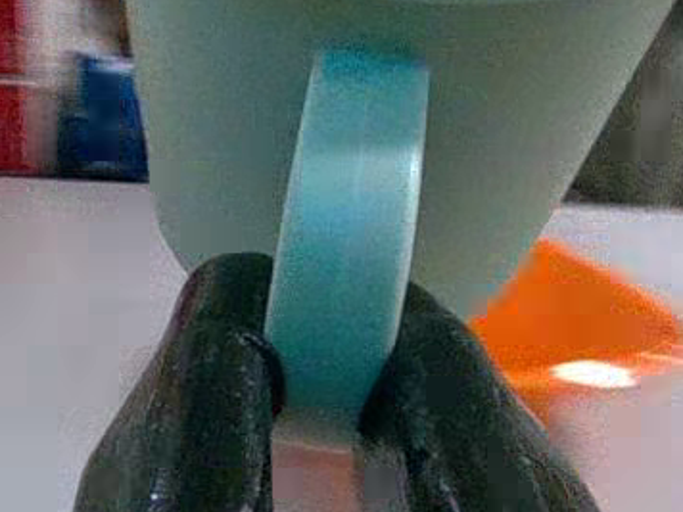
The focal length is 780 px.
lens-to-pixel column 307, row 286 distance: 76 mm
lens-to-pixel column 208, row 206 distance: 123 mm
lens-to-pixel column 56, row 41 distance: 896 mm
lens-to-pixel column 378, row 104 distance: 83 mm
